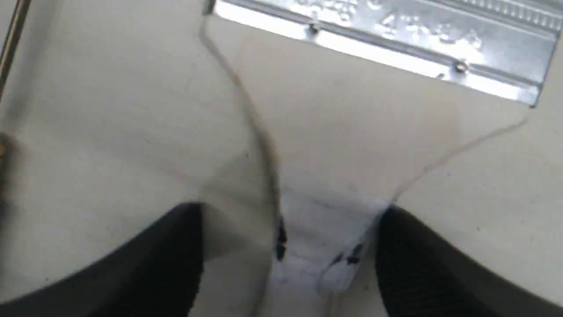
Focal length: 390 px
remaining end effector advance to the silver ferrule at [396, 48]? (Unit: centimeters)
~1.1 cm

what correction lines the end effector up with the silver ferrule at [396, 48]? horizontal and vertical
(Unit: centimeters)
3.0 cm to the right; 5.5 cm up

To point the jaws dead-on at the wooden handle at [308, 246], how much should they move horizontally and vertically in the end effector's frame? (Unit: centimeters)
0.6 cm to the right; 0.0 cm down

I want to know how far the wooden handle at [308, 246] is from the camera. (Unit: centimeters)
~11.6 cm

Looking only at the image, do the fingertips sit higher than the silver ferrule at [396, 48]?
no

